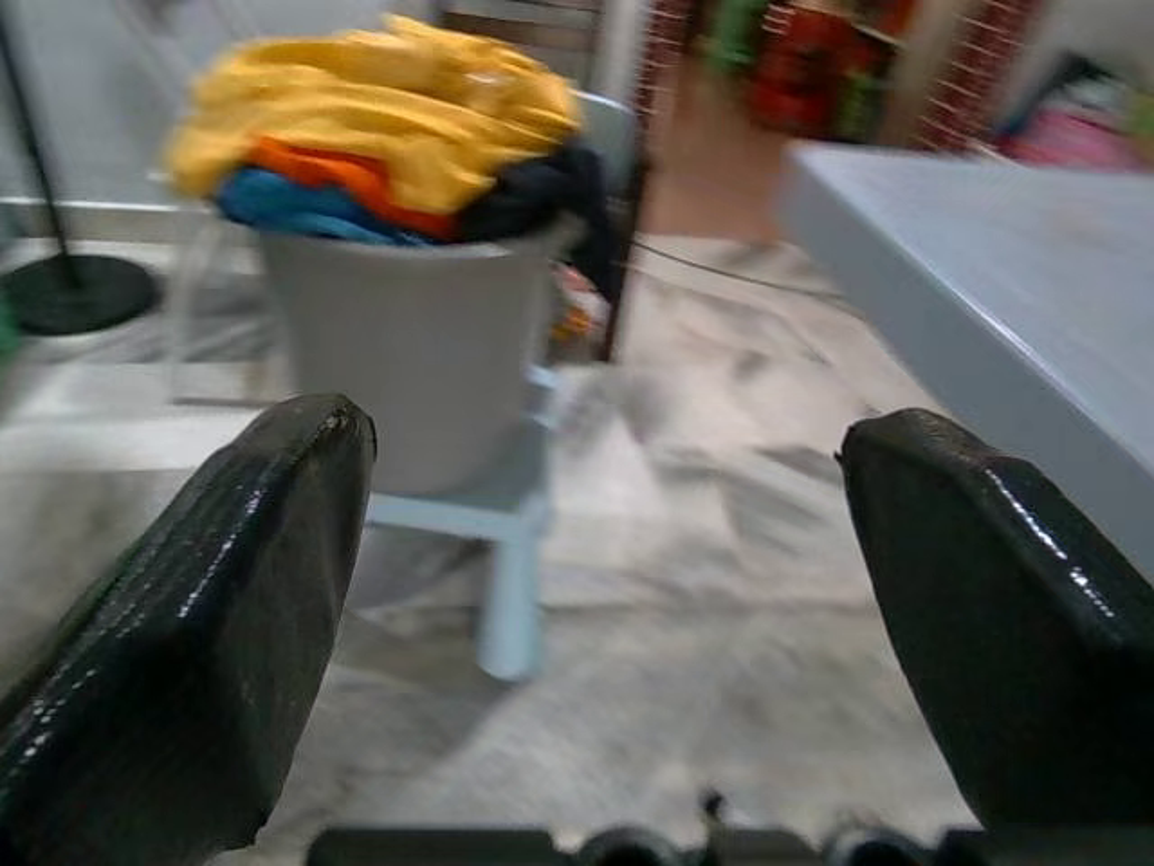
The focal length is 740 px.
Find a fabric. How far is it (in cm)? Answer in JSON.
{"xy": [357, 175], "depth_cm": 58.8}
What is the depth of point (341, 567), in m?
0.089
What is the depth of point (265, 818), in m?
0.075
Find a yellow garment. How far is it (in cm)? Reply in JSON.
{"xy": [446, 107], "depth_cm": 63.9}
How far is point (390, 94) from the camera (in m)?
0.619
